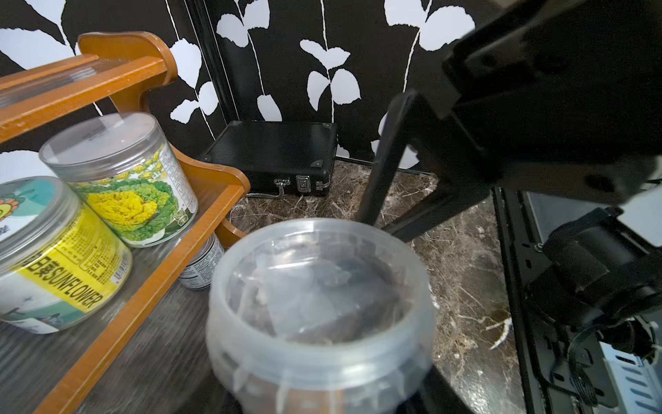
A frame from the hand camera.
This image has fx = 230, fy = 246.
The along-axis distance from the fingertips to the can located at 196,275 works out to 18.5cm.
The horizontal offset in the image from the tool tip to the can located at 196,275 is 18.1cm to the left.
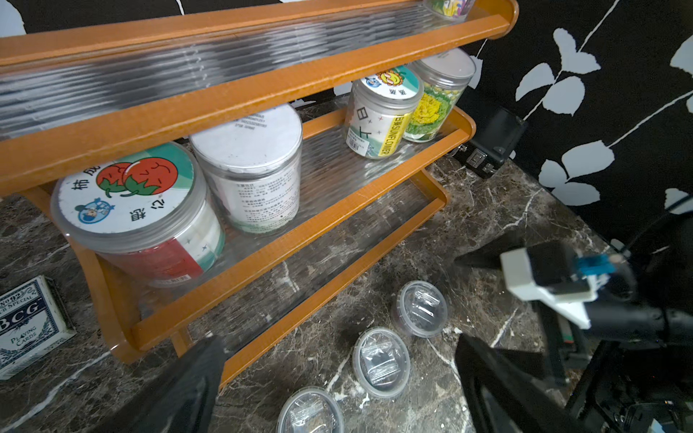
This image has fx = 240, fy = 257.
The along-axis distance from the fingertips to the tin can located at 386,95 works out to 22.3cm.
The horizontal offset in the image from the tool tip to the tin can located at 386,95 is 5.0cm to the right.
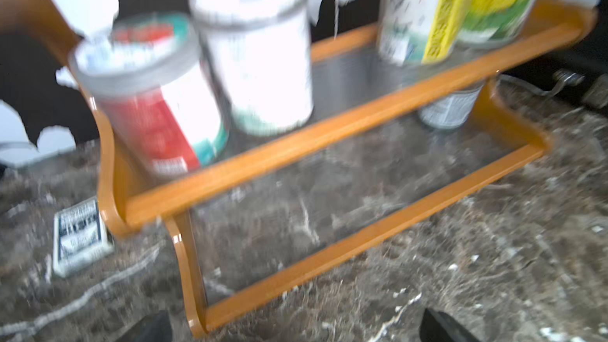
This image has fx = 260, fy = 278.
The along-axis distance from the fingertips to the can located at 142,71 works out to 10.6cm.
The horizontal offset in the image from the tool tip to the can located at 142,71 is 9.3cm to the left.
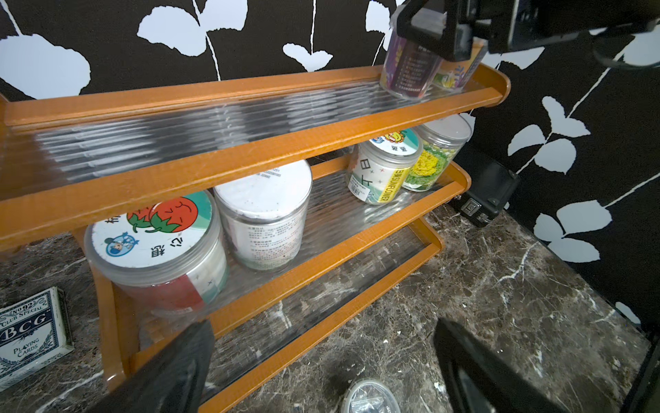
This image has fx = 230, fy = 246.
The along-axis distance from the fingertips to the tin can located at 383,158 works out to 21.0cm.
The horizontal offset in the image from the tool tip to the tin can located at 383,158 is 7.2cm to the right.
